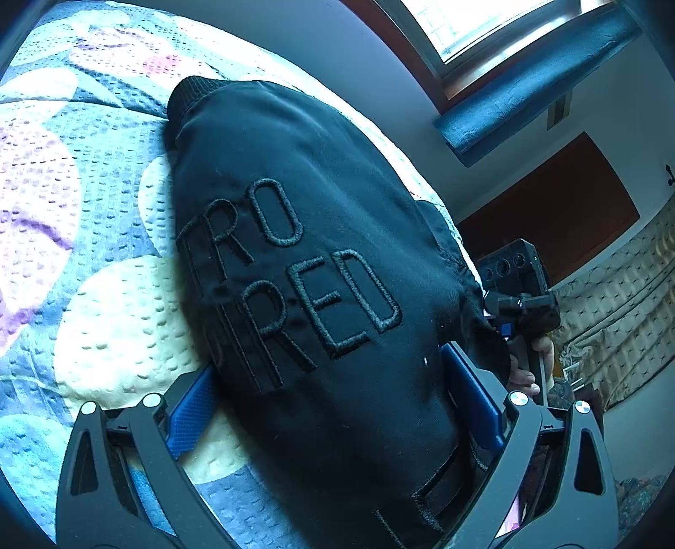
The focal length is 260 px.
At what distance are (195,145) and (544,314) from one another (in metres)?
0.288

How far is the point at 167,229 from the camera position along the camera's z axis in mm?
110

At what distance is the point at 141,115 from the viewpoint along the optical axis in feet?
0.376

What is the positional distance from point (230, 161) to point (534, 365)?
0.329 m

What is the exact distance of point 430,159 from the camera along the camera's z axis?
45.30 inches

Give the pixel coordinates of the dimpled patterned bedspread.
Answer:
(85, 211)

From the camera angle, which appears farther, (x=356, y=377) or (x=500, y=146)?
(x=500, y=146)

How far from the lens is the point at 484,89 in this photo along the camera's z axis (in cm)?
74.0

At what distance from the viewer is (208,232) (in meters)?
0.087

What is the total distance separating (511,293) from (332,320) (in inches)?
11.10

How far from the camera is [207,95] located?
0.106m

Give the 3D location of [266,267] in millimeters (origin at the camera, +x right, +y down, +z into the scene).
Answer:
(-22, -2, 82)

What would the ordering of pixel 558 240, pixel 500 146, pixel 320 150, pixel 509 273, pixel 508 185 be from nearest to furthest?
pixel 320 150, pixel 509 273, pixel 500 146, pixel 558 240, pixel 508 185

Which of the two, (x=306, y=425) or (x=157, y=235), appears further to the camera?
(x=157, y=235)

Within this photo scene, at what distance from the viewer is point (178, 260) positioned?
10.7cm

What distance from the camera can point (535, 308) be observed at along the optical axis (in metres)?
0.177

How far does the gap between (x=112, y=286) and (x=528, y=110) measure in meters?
1.296

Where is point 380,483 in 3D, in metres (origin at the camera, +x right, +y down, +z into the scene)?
(0.015, 0.070, 0.066)
